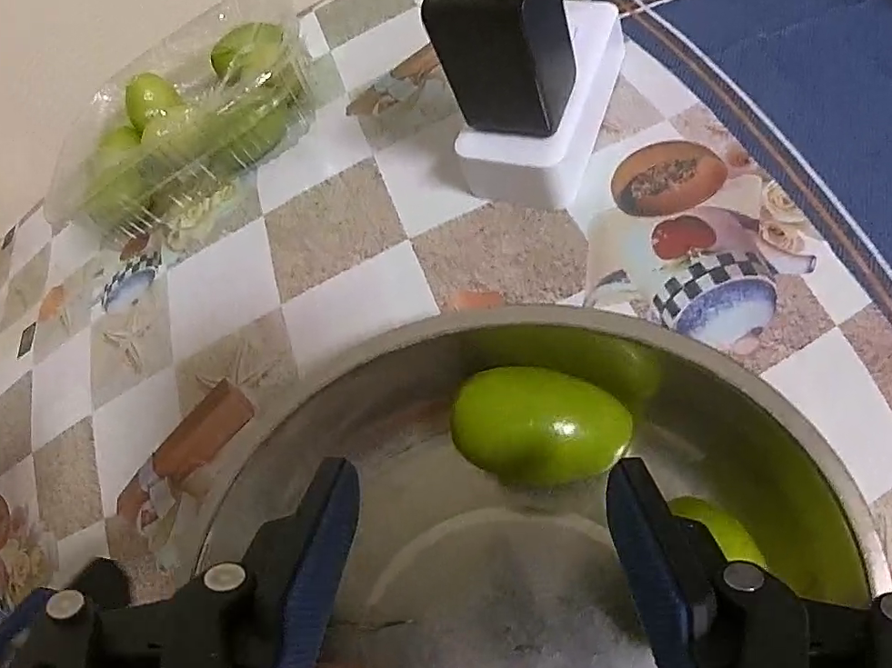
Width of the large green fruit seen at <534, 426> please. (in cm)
3.7 cm
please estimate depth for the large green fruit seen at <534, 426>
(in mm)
165 mm
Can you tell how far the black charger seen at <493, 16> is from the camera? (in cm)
16.0 cm
